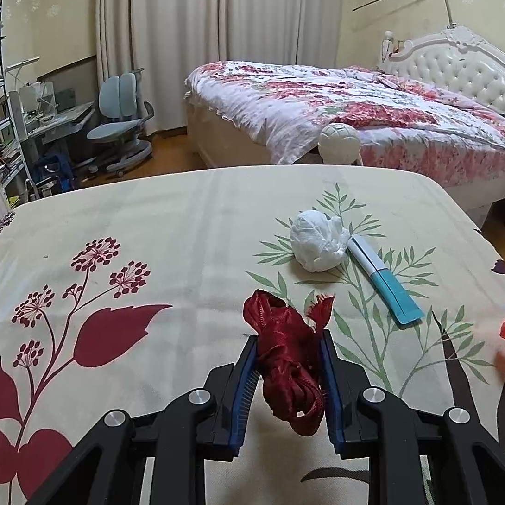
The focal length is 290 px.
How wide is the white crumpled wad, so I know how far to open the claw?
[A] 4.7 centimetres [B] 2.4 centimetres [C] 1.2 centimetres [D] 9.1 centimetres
A
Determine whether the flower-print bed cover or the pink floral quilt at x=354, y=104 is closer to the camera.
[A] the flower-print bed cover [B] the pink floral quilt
A
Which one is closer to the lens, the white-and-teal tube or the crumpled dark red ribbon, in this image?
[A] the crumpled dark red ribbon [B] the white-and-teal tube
A
